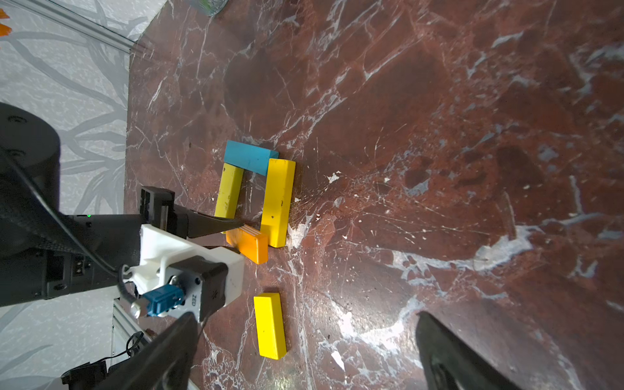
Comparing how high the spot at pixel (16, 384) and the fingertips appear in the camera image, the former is lower.
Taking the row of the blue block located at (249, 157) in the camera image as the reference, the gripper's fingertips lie below it.
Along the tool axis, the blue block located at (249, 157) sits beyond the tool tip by 0.20 meters.
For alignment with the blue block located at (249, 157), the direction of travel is left.
